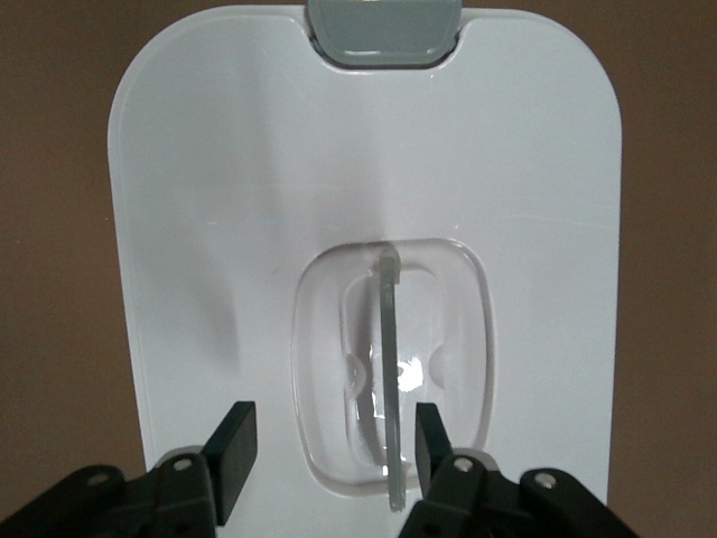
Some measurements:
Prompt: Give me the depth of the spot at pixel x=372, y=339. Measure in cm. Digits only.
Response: 20.2

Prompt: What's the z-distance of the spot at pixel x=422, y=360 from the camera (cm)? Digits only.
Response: 20.8

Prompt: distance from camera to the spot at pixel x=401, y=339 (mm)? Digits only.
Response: 204

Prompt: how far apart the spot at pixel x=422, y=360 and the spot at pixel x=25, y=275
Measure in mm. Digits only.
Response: 300

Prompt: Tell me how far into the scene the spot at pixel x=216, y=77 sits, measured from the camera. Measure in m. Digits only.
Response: 0.176

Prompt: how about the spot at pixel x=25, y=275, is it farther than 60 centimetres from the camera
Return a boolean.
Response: False

